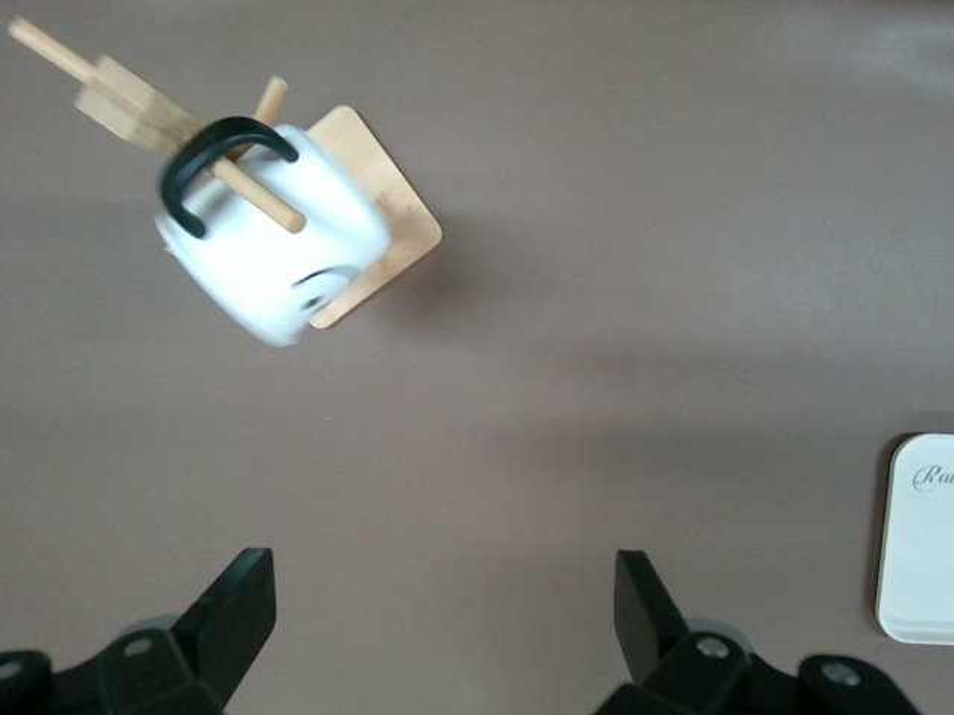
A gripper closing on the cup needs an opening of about 3.8 inches.
